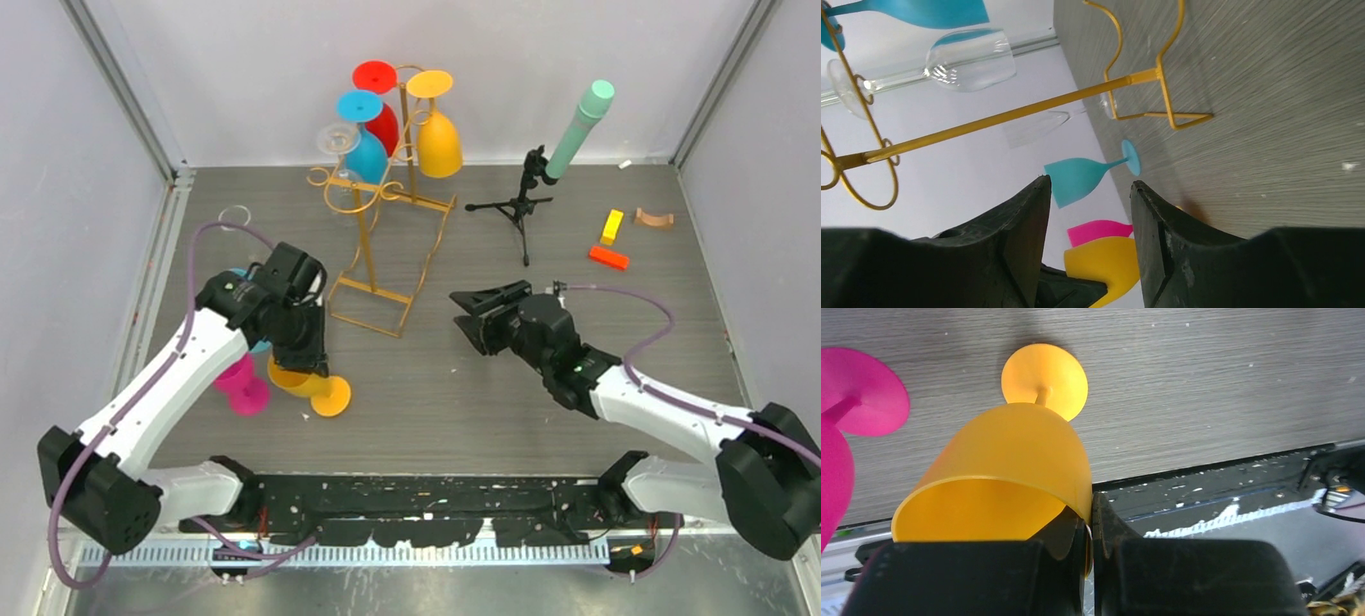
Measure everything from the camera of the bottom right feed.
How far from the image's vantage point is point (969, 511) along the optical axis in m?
0.143

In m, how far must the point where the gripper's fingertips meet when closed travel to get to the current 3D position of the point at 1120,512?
0.241

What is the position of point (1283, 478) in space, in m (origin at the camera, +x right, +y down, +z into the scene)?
(0.295, 0.025, 0.425)

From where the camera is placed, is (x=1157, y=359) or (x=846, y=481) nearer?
(x=846, y=481)

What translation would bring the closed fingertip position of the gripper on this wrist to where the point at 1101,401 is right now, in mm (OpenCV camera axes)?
(12, -80, 131)

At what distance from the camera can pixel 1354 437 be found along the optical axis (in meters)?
0.410

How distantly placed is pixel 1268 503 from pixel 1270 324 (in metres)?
0.292

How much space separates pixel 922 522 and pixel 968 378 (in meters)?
0.160

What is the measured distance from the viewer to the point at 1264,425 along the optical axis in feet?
1.157

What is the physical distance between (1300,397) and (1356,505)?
0.349 metres

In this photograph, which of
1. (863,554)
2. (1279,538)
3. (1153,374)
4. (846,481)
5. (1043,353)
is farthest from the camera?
(1279,538)

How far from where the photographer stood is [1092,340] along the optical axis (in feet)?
0.802

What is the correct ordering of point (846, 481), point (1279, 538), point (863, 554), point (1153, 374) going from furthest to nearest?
point (1279, 538), point (863, 554), point (1153, 374), point (846, 481)

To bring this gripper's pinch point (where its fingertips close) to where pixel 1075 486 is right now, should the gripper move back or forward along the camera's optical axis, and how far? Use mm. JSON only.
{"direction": "back", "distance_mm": 40}

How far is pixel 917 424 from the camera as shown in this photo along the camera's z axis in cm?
25.0

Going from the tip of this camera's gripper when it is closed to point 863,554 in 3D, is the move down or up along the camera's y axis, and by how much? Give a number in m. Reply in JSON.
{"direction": "down", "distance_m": 0.086}

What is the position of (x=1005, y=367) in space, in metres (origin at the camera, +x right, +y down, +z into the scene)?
(-0.074, -0.080, 0.231)

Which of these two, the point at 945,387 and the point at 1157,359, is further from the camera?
the point at 1157,359

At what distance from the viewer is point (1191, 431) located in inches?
13.00

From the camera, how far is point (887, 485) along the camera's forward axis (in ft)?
0.912

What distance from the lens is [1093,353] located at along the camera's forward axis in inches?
9.90

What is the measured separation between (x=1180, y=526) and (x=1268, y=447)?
0.167 metres

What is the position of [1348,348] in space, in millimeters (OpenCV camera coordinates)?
(293, -131, 315)

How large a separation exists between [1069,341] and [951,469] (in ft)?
0.606

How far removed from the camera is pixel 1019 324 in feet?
0.736

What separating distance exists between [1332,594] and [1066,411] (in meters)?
0.947

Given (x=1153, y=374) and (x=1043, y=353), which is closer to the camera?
(x=1043, y=353)
